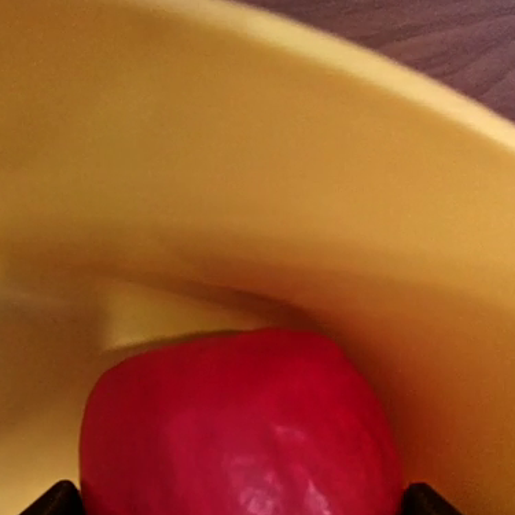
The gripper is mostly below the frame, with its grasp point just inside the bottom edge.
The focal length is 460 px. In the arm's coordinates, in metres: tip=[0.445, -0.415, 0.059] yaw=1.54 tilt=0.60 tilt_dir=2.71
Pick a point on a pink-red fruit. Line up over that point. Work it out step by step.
Pink-red fruit: at (239, 464)
Going straight down, the gripper lands at: (242, 511)
Gap right in the picture ≈ -0.007 m
Gap up in the picture ≈ 0.019 m
Picture right, in the arm's axes = (cos(yaw), sin(yaw)) = (cos(1.54), sin(1.54)) = (0.031, 1.000)
Picture up, in the arm's axes = (-sin(yaw), cos(yaw)) = (-1.000, 0.031)
Move = gap right × picture right + gap up × picture up = -0.007 × (0.031, 1.000) + 0.019 × (-1.000, 0.031) = (-0.019, -0.006) m
New position = tip + move = (0.445, -0.415) + (-0.019, -0.006) = (0.426, -0.421) m
Length of the move = √((-0.019)² + (-0.006)²) = 0.01992 m
Lined up before moving (within 0.02 m)? 0.01992 < 0.02, so yes
